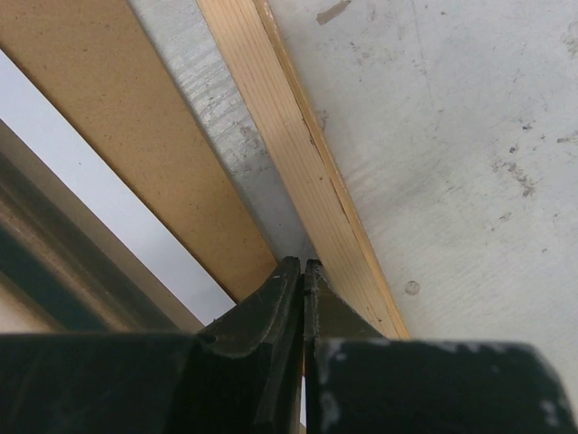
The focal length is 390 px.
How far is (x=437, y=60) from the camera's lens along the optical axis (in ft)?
0.442

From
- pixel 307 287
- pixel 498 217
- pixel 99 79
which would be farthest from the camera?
pixel 498 217

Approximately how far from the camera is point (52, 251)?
14.7 centimetres

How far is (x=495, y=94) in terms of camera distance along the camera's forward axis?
0.139 meters

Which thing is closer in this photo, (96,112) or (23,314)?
(96,112)

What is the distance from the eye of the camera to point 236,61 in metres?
0.118

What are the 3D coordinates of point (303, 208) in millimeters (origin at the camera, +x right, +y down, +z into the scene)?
(5, -3, 130)

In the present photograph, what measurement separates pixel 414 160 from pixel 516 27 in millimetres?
58

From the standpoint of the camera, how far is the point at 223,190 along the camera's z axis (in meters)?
0.143

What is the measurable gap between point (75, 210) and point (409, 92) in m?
0.126

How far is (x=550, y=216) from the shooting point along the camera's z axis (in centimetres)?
15.3

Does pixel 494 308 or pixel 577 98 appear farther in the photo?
pixel 494 308

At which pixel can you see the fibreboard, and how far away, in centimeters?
(144, 108), 13.4 centimeters

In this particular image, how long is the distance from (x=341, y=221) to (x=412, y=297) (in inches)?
2.24

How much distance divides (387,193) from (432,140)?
0.083 ft

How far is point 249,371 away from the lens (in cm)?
4.6

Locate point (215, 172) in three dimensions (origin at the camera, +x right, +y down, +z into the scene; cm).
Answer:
(-2.6, -1.6, 14.1)

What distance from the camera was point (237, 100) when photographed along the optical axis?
5.41 inches
